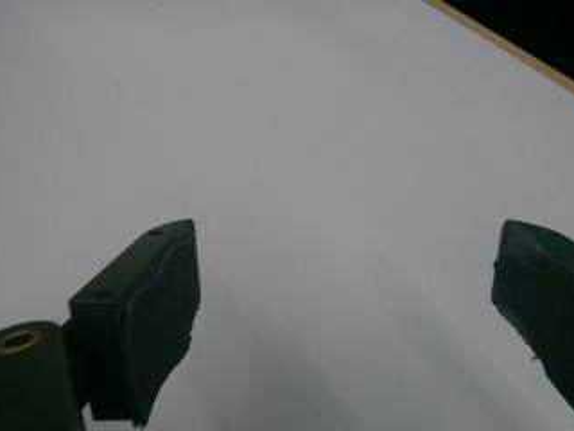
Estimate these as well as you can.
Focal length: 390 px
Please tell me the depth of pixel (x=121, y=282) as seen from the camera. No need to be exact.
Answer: 7 centimetres.
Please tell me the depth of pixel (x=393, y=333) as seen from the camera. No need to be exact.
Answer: 15 centimetres.
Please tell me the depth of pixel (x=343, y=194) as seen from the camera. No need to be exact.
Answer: 20 centimetres.
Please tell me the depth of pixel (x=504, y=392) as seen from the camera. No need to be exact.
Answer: 14 centimetres.
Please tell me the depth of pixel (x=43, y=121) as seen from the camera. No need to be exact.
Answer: 19 centimetres.
